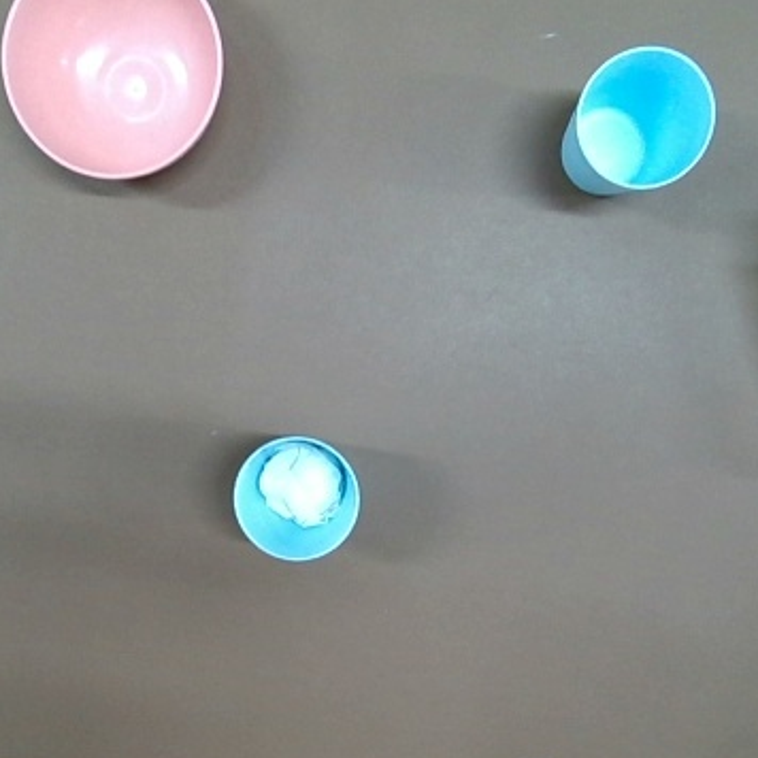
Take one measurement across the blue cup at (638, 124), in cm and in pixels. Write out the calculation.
Real size: about 8.6 cm
Opposite edges: (638, 47), (638, 190)
Size in pixels = 190 - 47 = 143 px
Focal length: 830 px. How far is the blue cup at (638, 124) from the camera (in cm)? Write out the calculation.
Depth = focal length * real size / size in pixels = 830 * 8.6 / 143 = 49.9 cm
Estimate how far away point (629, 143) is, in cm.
53.3
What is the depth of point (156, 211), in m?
0.557
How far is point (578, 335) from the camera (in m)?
0.558
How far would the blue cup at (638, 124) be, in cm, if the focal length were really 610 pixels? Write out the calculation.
Depth = focal length * real size / size in pixels = 610 * 8.6 / 143 = 36.7 cm
